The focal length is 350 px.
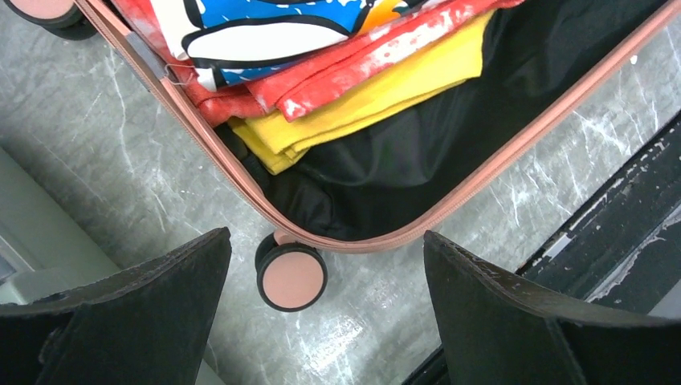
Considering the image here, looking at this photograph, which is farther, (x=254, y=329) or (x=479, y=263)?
(x=254, y=329)

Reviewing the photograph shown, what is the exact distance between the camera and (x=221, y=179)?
31.4 centimetres

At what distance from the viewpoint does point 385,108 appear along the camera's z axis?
0.27 metres

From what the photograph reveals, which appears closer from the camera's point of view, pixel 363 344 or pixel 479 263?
pixel 479 263

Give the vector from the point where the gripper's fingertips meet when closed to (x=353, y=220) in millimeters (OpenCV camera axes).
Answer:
(16, 1, 105)

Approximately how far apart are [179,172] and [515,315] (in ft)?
0.99

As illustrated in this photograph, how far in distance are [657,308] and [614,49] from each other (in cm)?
27.1

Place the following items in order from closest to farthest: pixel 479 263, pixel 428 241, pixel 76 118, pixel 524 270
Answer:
pixel 479 263 < pixel 428 241 < pixel 76 118 < pixel 524 270

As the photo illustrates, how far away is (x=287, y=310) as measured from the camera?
269mm

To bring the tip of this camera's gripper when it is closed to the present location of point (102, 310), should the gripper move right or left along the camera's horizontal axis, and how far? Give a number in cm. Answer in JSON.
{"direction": "left", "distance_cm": 4.2}

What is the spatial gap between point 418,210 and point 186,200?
0.672 ft

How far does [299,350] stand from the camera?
31.6 cm

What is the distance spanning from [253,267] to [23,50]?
27.7 cm

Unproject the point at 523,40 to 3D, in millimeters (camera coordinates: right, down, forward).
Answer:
(159, -134, 297)

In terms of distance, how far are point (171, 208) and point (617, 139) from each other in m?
0.44

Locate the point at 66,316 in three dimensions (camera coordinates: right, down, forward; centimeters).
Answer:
(-4.8, 2.2, 6.0)

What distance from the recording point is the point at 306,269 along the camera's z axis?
0.27 m

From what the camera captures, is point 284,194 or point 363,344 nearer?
point 284,194

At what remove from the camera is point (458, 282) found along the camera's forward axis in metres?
0.10

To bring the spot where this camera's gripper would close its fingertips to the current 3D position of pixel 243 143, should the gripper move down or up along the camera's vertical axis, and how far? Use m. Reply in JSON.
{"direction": "up", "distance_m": 0.056}

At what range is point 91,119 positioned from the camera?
30.5 centimetres

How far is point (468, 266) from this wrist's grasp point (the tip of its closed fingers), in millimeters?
66

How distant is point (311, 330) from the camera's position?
31.7 centimetres

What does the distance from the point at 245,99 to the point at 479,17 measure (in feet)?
0.65

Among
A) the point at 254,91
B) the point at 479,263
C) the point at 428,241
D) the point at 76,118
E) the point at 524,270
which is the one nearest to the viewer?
the point at 479,263

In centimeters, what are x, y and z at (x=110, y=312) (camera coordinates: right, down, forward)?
(-4.8, 2.5, 7.1)

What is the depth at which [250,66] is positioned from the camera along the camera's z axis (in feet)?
0.66
